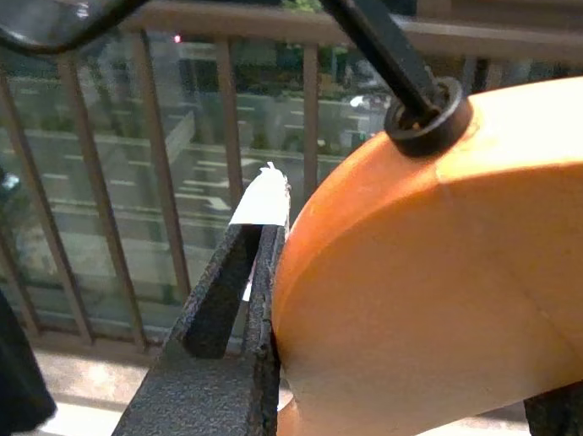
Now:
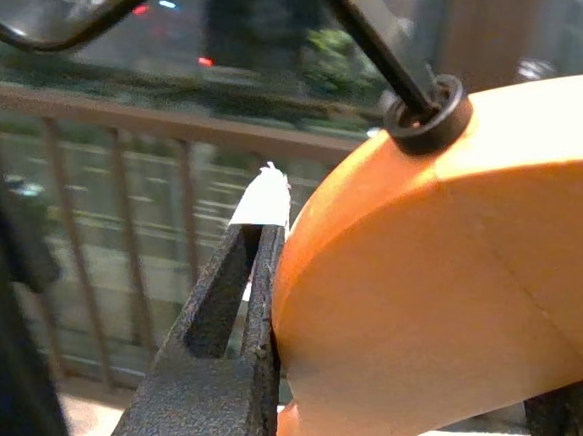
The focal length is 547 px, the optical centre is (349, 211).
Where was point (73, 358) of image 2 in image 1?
[46, 313]
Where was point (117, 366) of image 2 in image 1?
[96, 318]
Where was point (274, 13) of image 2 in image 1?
out of view
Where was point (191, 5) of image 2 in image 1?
out of view
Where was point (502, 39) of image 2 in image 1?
out of view
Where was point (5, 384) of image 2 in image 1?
out of view
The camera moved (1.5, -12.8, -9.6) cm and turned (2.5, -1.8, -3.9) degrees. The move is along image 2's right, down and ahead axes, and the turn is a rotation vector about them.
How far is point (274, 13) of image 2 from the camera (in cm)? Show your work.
In image 1: out of view, so can't triangulate
Depth: about 80.2 cm
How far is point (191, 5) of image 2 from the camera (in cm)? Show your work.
In image 1: out of view, so can't triangulate
Depth: about 81.9 cm
